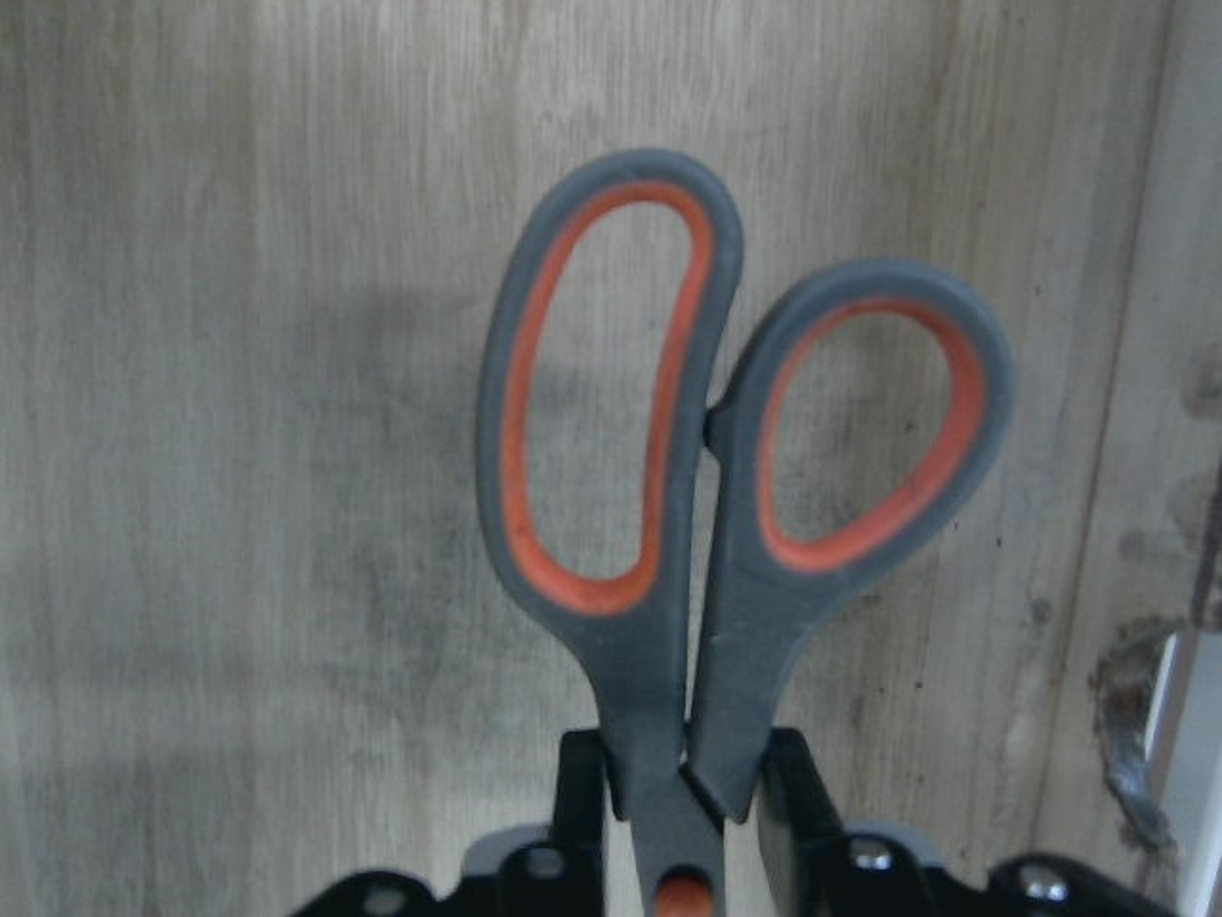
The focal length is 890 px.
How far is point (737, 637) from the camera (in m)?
0.130
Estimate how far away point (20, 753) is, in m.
0.195
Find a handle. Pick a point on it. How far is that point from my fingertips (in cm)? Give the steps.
Where the fingertips would meet: pixel (680, 781), depth ≈ 16.0 cm
Handle: pixel (621, 625), depth ≈ 12.9 cm
Forward = object depth - fingertip depth = 12.9 - 16.0 = -3.1 cm
Right of the fingertips ≈ -1.1 cm
Down from the fingertips ≈ -3.4 cm
Straight-line distance = √(forward² + right² + down²) = √((-3.1)² + (-1.1)² + (-3.4)²) = 4.7 cm
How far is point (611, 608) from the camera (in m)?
0.128
